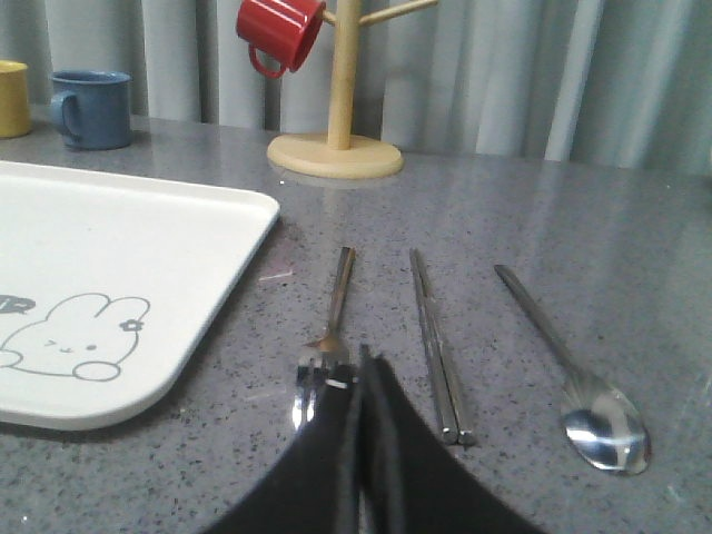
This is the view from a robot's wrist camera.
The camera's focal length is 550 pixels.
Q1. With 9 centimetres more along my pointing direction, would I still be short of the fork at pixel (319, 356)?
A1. Yes.

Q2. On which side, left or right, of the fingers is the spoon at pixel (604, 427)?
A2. To bring the tool in line with the spoon at pixel (604, 427), nudge it right.

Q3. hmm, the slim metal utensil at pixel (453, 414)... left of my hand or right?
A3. To bring the tool in line with the slim metal utensil at pixel (453, 414), nudge it right.

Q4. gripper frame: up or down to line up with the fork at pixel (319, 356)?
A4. To aim directly at the fork at pixel (319, 356), the end effector must shift, in its own frame, down.

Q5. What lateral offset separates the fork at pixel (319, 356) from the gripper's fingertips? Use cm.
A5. Taken left-right from the claw, the fork at pixel (319, 356) is located 2.0 centimetres to the left.

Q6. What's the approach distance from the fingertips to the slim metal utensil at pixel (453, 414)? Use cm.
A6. Along the gripper's pointing direction, the slim metal utensil at pixel (453, 414) lies ahead of the fingertips by 10.5 centimetres.

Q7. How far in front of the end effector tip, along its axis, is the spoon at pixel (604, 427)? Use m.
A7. The axial distance from the jaws to the spoon at pixel (604, 427) is 0.102 metres.

